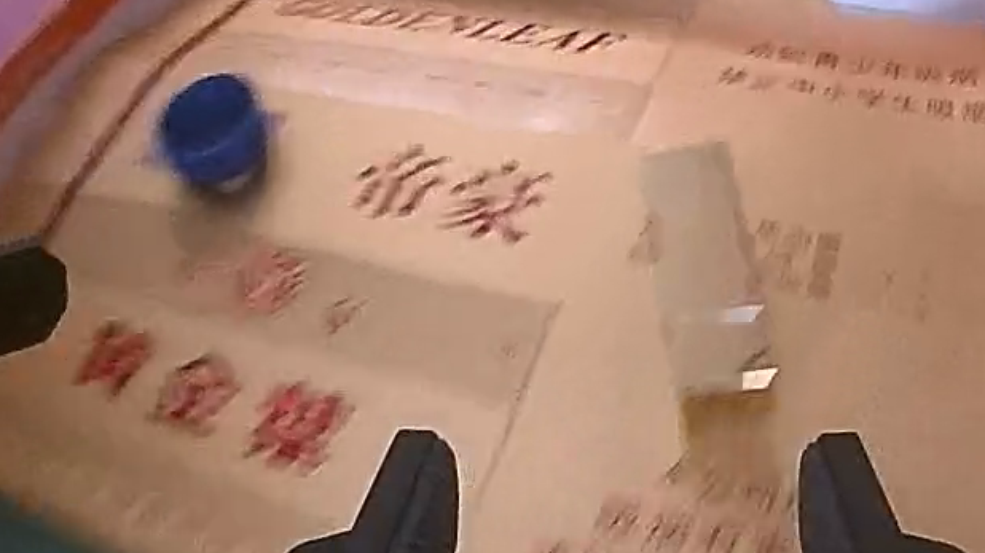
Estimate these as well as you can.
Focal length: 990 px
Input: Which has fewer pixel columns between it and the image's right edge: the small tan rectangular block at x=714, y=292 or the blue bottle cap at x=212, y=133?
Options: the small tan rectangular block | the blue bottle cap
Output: the small tan rectangular block
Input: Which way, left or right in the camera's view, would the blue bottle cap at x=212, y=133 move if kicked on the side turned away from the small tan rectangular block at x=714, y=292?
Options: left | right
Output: right
